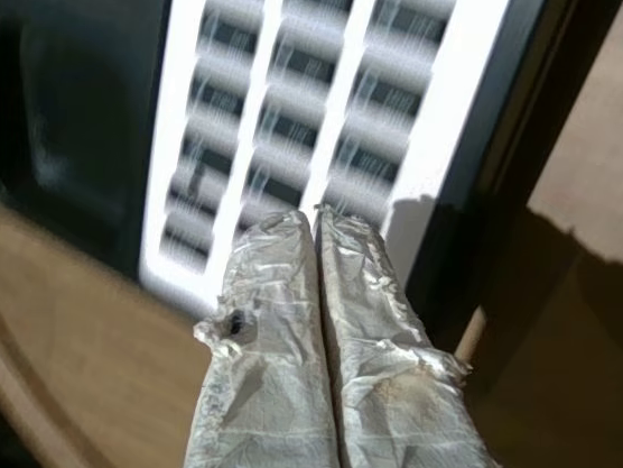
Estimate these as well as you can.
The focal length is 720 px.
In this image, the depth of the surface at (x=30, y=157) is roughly 8.2 in.
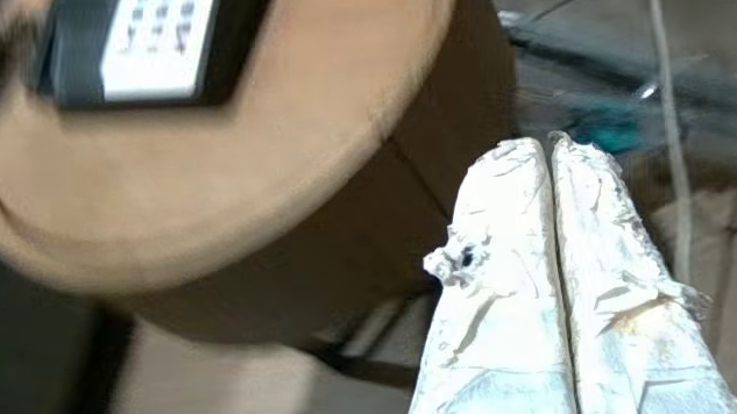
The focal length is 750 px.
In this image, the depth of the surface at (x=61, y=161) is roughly 21.1 in.
